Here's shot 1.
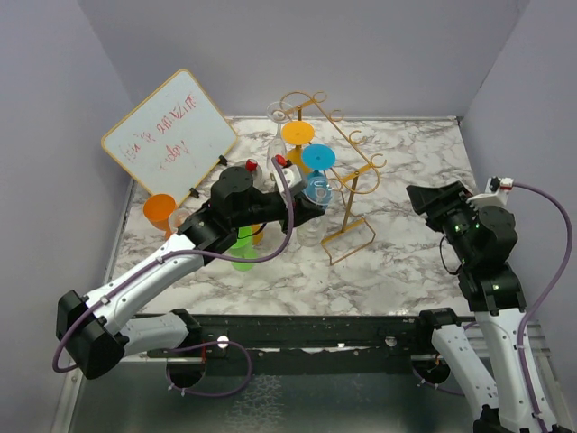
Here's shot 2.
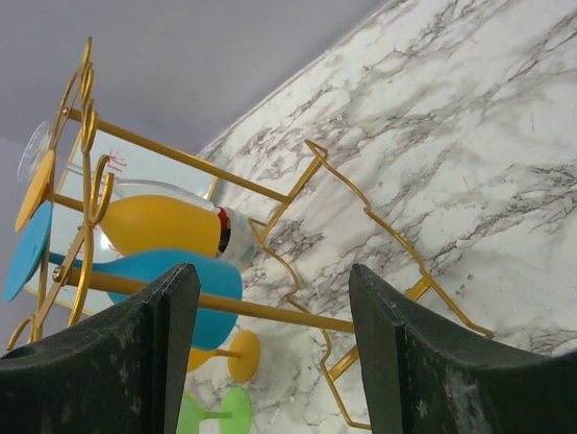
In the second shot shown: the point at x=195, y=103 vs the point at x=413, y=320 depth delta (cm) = 72.3
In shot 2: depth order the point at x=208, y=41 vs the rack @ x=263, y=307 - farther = point at x=208, y=41
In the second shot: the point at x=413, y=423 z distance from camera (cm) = 7.4
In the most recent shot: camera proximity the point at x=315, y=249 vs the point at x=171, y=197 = point at x=171, y=197
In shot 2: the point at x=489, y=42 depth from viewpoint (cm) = 46.0
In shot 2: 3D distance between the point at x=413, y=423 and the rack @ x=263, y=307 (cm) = 23.5
